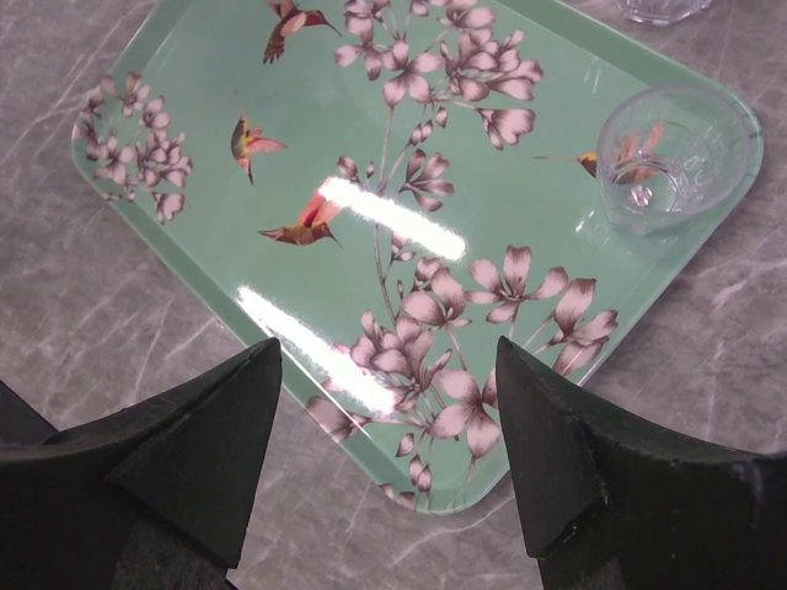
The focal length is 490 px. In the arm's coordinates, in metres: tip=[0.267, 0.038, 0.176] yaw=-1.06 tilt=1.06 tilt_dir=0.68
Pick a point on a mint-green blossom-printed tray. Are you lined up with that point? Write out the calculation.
Mint-green blossom-printed tray: at (342, 183)
Going straight down, the gripper lands at: (472, 361)
Gap right in the image: about -0.089 m
Gap up in the image: about 0.126 m
Image right, in the arm's axes = (cos(yaw), sin(yaw)) = (cos(-1.06), sin(-1.06)) = (0.489, -0.872)
Image up, in the arm's axes = (-sin(yaw), cos(yaw)) = (0.872, 0.489)
Move = gap right * image right + gap up * image up = -0.089 * (0.489, -0.872) + 0.126 * (0.872, 0.489) = (0.066, 0.139) m
New position = tip + move = (0.267, 0.038) + (0.066, 0.139) = (0.333, 0.177) m
Distance to move = sqrt(0.066^2 + 0.139^2) = 0.154 m
Lined up (within 0.02 m)? 0.154 >= 0.02, so no
